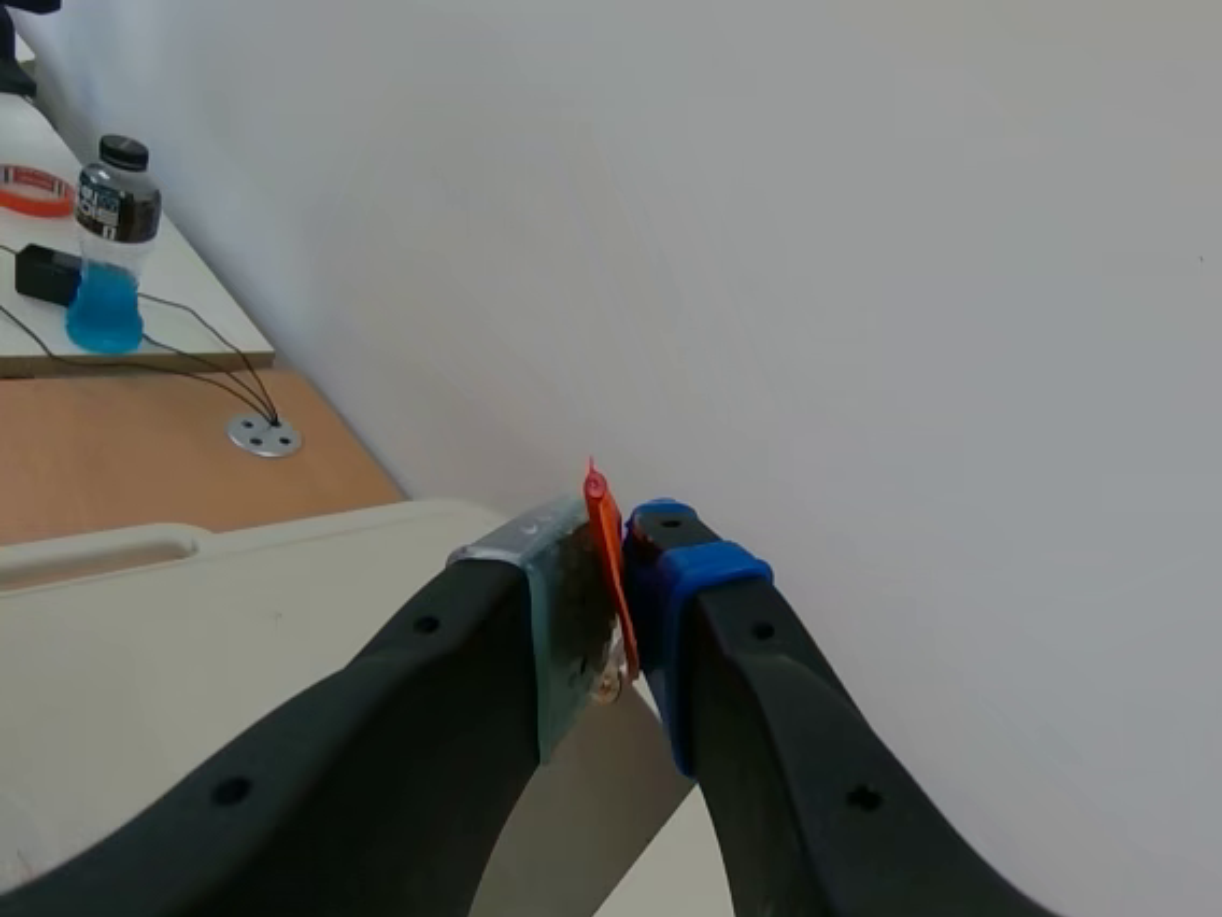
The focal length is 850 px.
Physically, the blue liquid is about 0.093 meters in length.
